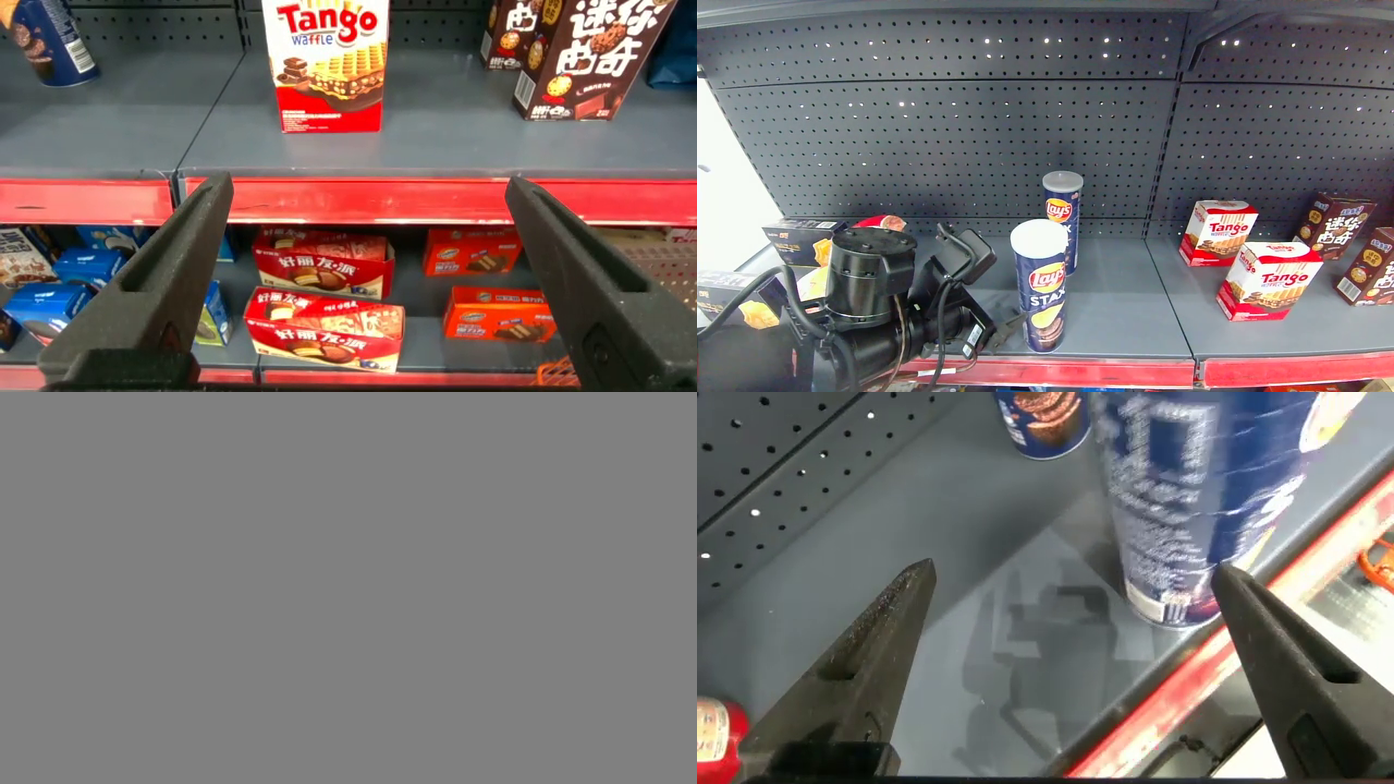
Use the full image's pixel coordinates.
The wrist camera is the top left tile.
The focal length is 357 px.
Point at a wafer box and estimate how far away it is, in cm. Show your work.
Pixel: (330, 65)
Endpoints: (270, 66), (386, 66)
Size in pixels = 386 - 270 = 116 px
Actual size ~ 9.8 cm
Distance = focal length * actual size / size in pixels = 357 * 9.8 / 116 = 30.2 cm
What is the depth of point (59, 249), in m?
0.68
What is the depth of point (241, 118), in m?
0.37
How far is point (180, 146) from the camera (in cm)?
33.7
